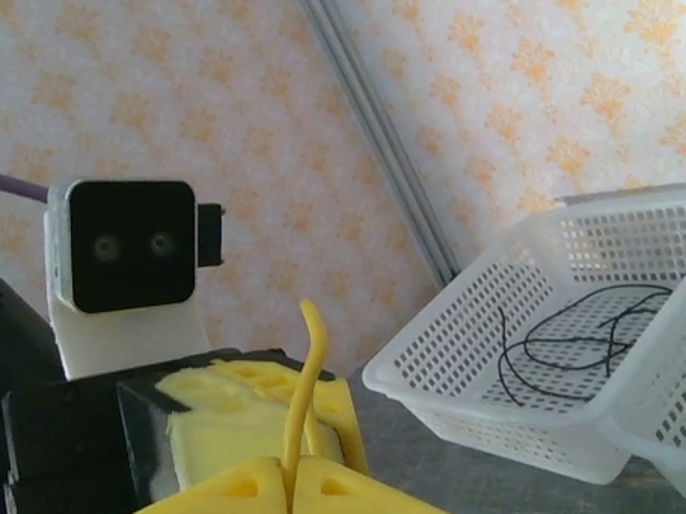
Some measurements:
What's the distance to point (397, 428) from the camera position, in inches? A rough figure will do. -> About 27 inches.
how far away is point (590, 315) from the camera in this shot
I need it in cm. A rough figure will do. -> About 69 centimetres.
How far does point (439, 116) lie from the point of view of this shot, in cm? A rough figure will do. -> About 86 centimetres.
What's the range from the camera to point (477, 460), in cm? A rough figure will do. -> About 58 centimetres.
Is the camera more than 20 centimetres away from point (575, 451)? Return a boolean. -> True
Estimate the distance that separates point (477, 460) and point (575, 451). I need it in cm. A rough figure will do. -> About 14 centimetres.
